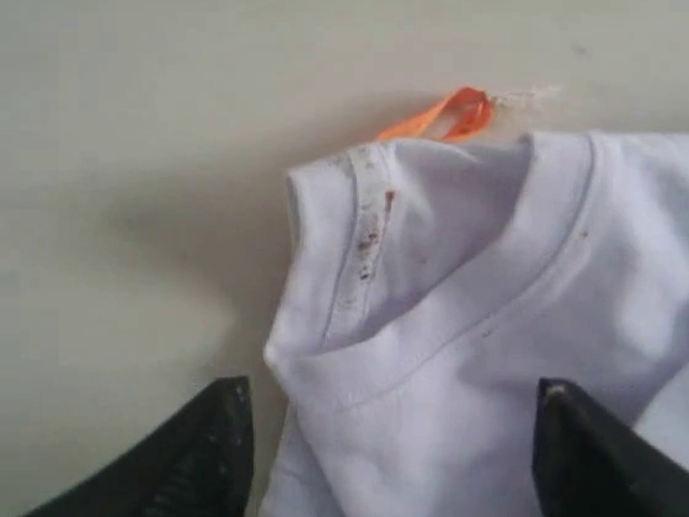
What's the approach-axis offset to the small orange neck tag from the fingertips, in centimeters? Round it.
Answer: 11cm
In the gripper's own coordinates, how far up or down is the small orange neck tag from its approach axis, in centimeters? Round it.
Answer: up by 5cm
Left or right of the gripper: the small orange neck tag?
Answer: right
